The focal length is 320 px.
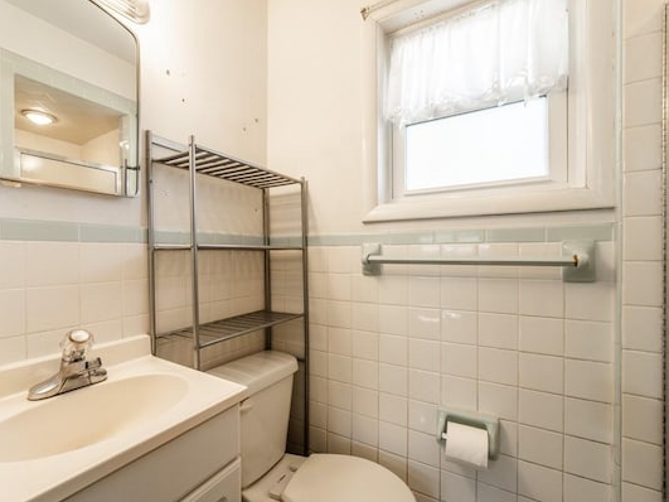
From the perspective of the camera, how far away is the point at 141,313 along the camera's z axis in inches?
38.2

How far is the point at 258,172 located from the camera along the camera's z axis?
125 centimetres

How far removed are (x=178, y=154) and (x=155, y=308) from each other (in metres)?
0.50

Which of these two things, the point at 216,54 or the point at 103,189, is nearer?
the point at 103,189

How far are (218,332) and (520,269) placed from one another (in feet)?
3.32

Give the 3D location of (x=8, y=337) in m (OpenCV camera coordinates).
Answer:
(-0.77, 0.20, 0.70)

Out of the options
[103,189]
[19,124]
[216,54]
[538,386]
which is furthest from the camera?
[216,54]

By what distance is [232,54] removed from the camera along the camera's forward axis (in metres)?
1.34

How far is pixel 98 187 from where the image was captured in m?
0.86

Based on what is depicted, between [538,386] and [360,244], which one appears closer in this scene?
[538,386]

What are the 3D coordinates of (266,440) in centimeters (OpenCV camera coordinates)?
(-25, 69, 113)

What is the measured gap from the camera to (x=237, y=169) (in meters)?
1.20

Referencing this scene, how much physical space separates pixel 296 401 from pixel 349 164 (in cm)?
107

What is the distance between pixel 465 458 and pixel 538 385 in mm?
317

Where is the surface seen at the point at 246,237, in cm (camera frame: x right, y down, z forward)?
(-39, -6, 138)

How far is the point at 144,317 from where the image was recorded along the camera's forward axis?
38.4 inches

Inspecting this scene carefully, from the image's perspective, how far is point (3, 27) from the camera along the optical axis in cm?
70

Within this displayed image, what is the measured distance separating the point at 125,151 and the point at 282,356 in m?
0.95

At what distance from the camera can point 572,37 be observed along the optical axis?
1072 millimetres

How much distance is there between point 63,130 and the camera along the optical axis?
799 mm

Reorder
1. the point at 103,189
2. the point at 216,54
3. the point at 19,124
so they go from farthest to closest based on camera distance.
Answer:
the point at 216,54
the point at 103,189
the point at 19,124

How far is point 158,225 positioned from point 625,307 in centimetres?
137

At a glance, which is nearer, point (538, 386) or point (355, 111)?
point (538, 386)
